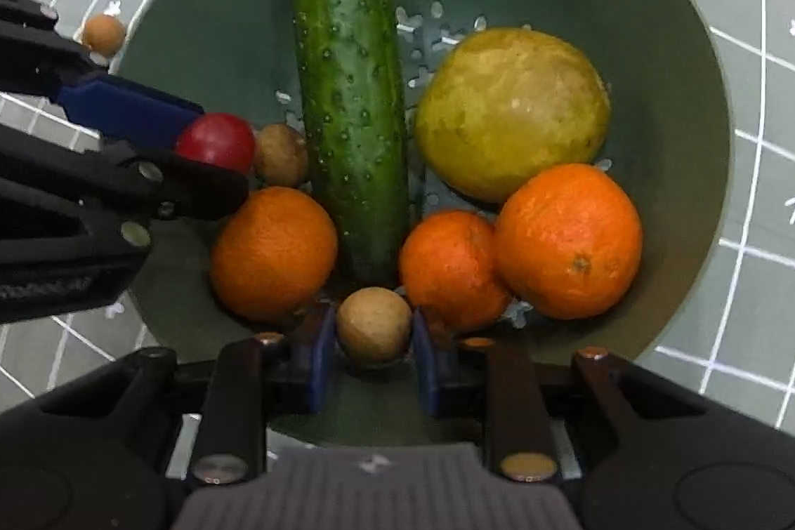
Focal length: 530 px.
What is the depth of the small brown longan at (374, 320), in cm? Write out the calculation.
True size: about 2.2 cm
Opposite edges: (374, 287), (374, 368)
Size in the image = 368 - 287 = 81 px
Depth = focal length * true size / size in the image = 530 * 2.2 / 81 = 14.4 cm
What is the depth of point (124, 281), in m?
0.099
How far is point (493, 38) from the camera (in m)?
0.168
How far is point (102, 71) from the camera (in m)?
0.146
